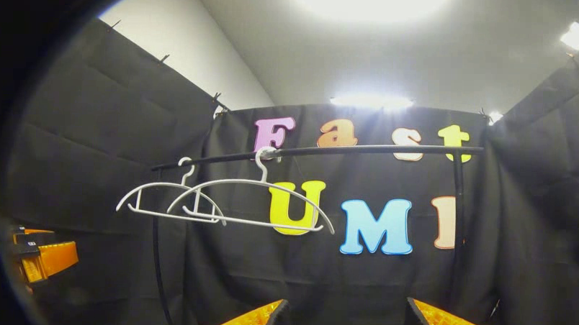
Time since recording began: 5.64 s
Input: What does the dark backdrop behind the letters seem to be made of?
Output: It seems to be made of black fabric.
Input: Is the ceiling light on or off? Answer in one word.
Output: On
Input: Quick one: depth of the point at <530, 266>? Report lengths in cm.
Output: 43.7
Input: Checking: how far is the rail at <318, 152> from my camera right now? Report lengths in cm.
Output: 47.1
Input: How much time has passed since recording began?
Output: 5.64 s
Input: how far apart the rail at <318, 152> and the point at <439, 127>
Report lengths in cm.
Output: 100.2
Input: Let me know the depth of the point at <439, 127>. Report lengths in cm.
Output: 108.8
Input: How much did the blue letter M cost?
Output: Can't tell from the photo
